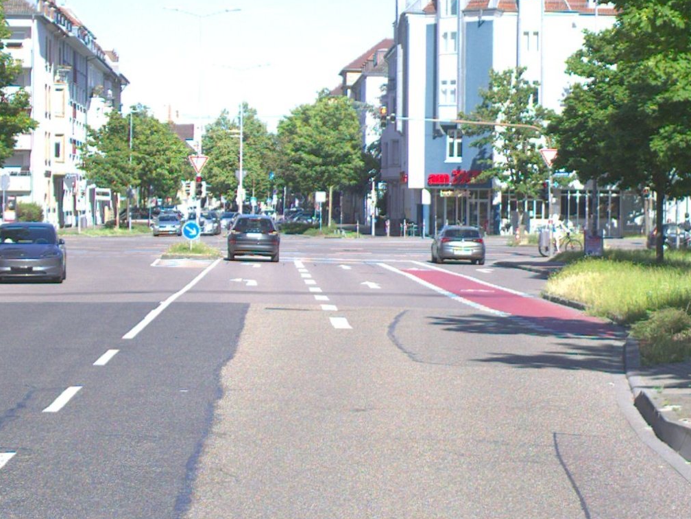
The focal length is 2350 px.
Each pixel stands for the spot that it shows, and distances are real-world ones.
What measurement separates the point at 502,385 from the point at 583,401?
1.22 metres

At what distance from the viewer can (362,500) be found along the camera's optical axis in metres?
12.6

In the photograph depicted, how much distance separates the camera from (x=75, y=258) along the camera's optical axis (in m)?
55.7

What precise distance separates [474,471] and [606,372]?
407 inches

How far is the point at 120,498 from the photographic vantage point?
40.8 ft

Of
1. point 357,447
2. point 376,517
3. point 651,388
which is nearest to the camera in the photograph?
point 376,517

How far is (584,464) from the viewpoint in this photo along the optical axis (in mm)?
14920

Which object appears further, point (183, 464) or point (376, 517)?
point (183, 464)

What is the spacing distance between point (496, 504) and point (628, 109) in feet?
180

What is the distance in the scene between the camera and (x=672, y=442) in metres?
16.8

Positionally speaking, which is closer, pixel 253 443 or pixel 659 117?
pixel 253 443

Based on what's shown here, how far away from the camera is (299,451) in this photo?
15.0 m

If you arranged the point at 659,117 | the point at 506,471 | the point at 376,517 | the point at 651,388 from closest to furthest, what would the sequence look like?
the point at 376,517 → the point at 506,471 → the point at 651,388 → the point at 659,117

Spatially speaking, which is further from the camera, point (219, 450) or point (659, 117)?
point (659, 117)

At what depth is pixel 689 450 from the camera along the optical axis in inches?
638

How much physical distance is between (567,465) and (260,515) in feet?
11.1

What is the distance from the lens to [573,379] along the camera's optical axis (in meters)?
22.9

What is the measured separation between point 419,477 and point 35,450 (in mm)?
2628

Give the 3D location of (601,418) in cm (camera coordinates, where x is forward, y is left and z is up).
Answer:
(1853, -202, -125)

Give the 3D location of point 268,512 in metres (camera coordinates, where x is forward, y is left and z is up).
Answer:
(11.96, 0.39, -1.28)

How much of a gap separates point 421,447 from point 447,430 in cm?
144

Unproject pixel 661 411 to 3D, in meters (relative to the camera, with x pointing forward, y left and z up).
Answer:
(19.46, -2.62, -1.25)

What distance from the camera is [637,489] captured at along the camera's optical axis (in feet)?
44.8
